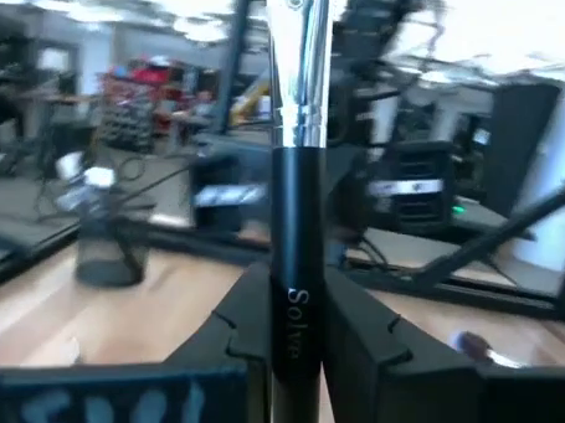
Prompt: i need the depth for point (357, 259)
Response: About 0.62 metres.

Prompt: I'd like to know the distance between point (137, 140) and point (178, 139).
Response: About 0.48 metres.

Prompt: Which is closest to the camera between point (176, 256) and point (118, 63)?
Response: Point (176, 256).

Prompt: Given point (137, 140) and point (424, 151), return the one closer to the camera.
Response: Point (424, 151).

